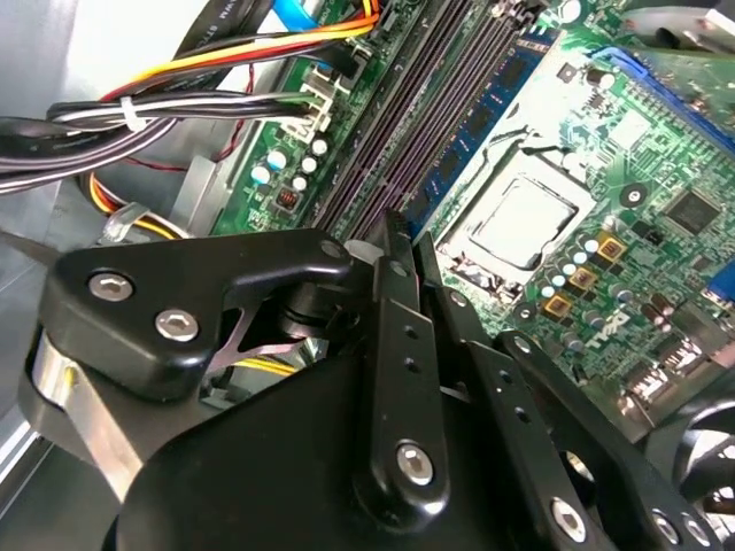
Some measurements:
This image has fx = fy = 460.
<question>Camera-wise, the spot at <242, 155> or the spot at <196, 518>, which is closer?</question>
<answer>the spot at <196, 518></answer>
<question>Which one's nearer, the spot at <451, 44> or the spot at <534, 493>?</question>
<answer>the spot at <534, 493></answer>
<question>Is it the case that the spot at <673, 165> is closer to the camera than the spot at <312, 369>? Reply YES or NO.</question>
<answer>NO</answer>
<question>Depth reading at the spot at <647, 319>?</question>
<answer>approximately 9.3 inches</answer>
